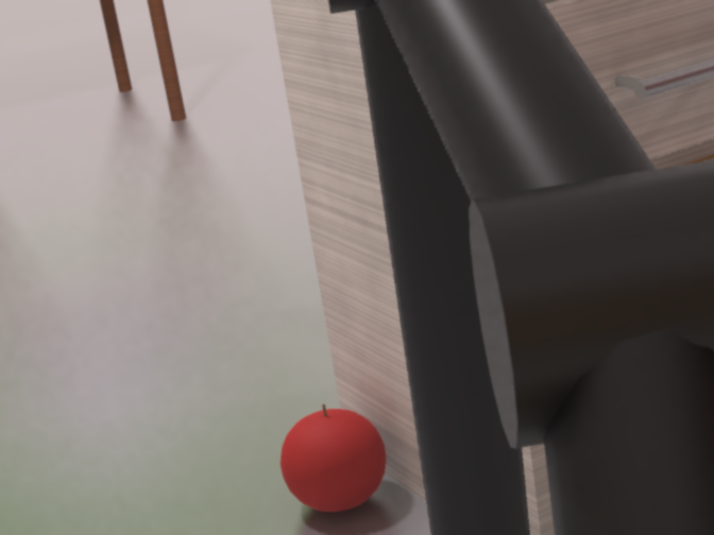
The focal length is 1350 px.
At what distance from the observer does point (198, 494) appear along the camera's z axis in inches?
43.85

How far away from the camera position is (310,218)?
1076 millimetres

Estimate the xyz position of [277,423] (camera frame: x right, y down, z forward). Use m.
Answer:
(-0.071, 0.140, 1.216)

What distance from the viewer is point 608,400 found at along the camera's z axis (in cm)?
28.8

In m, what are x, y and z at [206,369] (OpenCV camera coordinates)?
(-0.150, 0.103, 1.355)

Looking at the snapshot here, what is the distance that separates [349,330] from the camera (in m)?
1.076

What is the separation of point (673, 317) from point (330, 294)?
80.0 centimetres

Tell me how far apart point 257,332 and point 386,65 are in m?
0.948

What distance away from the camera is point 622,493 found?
27.8cm

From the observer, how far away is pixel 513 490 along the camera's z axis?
604mm

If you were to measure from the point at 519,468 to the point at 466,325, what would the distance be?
0.294 feet

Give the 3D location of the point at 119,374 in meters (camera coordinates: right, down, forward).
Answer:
(-0.241, 0.109, 1.379)

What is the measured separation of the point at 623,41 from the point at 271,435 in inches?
20.62

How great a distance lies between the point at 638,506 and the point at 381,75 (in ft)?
0.859

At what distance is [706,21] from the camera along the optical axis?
0.858 meters

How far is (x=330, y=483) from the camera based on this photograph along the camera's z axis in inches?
39.88

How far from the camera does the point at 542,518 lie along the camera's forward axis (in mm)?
900
